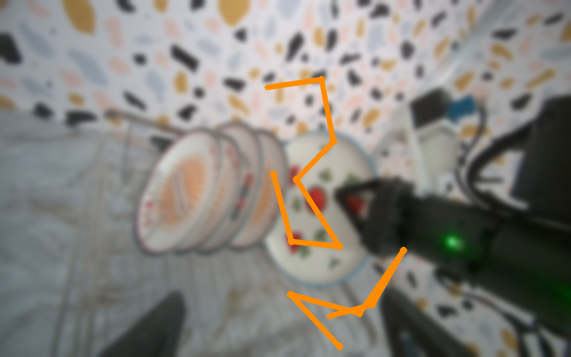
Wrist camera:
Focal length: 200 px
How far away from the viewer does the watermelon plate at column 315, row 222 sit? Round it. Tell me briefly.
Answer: 29 cm.
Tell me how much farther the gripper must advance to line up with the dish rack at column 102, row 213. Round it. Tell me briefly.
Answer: Close to 18 cm.
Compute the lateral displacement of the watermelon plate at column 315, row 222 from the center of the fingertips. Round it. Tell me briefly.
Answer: 5 cm to the right.
